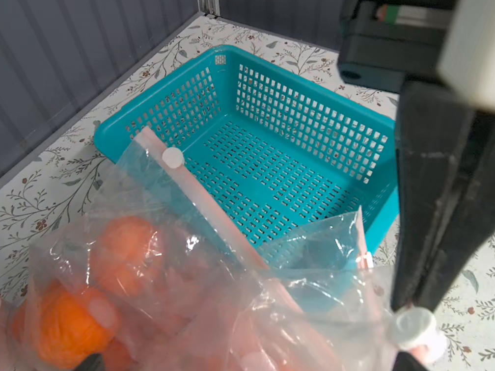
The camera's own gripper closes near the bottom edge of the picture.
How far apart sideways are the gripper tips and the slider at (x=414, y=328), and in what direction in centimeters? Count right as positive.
6.2
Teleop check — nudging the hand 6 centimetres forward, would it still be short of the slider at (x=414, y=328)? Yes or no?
no
